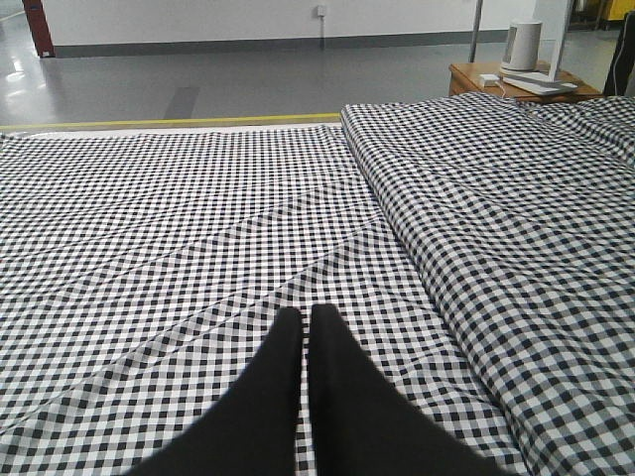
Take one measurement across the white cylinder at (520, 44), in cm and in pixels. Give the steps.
True size ≈ 11.3 cm
Endpoints: (507, 43), (538, 47)
Size in the image = √((538 − 507)² + (47 − 43)²) = 31 px
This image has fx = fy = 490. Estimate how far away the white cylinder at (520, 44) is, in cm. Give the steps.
Distance from the camera = focal length × true size ÷ size in the image = 490 × 11.3 ÷ 31 = 178.6 cm
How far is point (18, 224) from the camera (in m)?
1.03
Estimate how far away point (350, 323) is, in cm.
74.6
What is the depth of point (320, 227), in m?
0.98
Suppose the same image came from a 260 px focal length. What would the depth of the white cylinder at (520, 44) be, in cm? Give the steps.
Distance from the camera = focal length × true size ÷ size in the image = 260 × 11.3 ÷ 31 = 94.8 cm
